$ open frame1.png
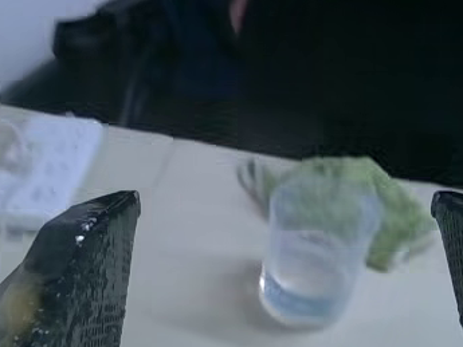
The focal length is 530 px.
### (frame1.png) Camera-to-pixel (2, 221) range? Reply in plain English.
The distance from the camera to pixel (2, 221) comes out to 493 mm.

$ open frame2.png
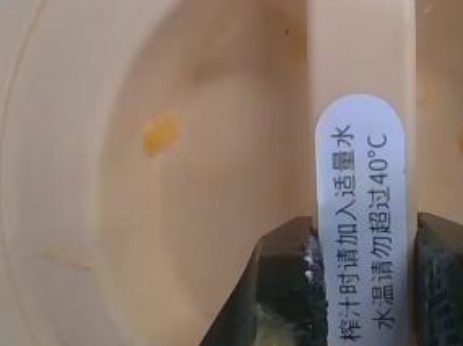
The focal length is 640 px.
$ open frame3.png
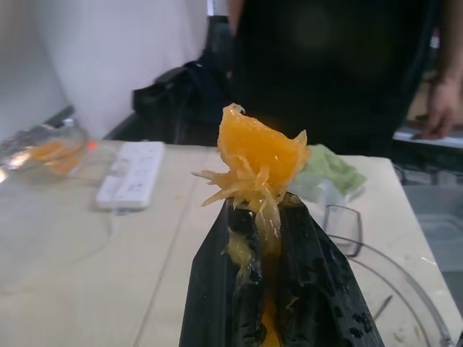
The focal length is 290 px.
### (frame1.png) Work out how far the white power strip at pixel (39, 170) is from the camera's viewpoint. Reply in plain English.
The white power strip at pixel (39, 170) appears at a camera distance of 548 mm.

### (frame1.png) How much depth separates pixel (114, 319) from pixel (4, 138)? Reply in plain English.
Pixel (4, 138) sits deeper in the scene than pixel (114, 319), by 495 mm.

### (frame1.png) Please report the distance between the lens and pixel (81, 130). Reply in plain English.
The depth at pixel (81, 130) is 615 mm.

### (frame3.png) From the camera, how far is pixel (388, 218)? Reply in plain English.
Pixel (388, 218) appears at a camera distance of 455 mm.

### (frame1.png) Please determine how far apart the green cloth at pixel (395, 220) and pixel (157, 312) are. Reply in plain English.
The distance from the green cloth at pixel (395, 220) to pixel (157, 312) is 263 mm.

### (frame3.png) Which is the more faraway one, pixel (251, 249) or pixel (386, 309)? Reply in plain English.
Of the pair pixel (251, 249) and pixel (386, 309), the one farther out is pixel (386, 309).

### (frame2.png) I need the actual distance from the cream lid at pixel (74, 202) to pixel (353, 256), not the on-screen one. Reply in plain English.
From the cream lid at pixel (74, 202) to pixel (353, 256) it is 46 mm.

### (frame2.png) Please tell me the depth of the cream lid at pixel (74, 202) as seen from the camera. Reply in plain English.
The z-distance from the camera to the cream lid at pixel (74, 202) is 107 mm.

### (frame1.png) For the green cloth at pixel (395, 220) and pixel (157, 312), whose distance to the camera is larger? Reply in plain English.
Of the pair the green cloth at pixel (395, 220) and pixel (157, 312), the one farther out is the green cloth at pixel (395, 220).

